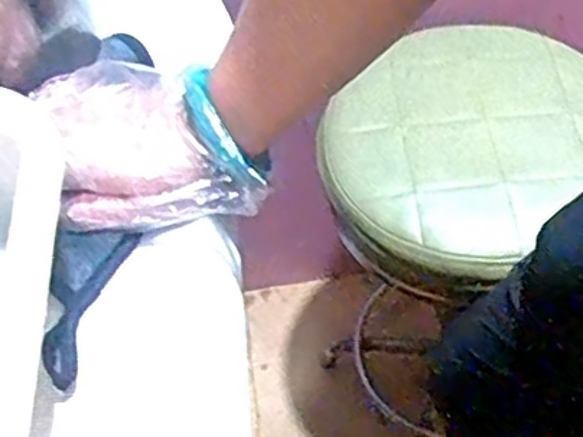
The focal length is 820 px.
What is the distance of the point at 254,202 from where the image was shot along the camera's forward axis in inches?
16.98

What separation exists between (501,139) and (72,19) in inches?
17.23

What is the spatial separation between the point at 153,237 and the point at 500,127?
18.20 inches

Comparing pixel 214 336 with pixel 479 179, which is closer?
pixel 214 336

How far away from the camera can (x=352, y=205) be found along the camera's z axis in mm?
769

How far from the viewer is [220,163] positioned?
0.432 metres

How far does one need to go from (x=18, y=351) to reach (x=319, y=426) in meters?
0.792

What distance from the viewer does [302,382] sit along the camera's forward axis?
1252 mm

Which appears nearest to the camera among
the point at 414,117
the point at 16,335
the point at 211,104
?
the point at 211,104

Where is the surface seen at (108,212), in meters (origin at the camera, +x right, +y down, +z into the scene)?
(-0.094, -0.003, 0.434)

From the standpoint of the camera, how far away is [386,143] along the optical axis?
0.800 metres

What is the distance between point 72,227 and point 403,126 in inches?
17.57

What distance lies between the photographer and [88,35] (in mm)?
533

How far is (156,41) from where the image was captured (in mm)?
679

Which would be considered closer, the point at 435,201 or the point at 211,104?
the point at 211,104

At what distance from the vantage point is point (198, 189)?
428 millimetres

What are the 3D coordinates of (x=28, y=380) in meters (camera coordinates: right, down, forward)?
(-0.149, 0.092, 0.480)

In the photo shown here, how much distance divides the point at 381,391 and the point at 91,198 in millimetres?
801

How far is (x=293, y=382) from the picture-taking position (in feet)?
4.101

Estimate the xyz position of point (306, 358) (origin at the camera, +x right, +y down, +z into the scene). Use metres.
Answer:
(0.025, 0.218, 1.272)

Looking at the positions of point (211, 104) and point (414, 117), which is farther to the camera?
point (414, 117)

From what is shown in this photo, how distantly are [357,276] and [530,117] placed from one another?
0.591 meters

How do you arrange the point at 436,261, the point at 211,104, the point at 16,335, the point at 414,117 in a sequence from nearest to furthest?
the point at 211,104 → the point at 16,335 → the point at 436,261 → the point at 414,117
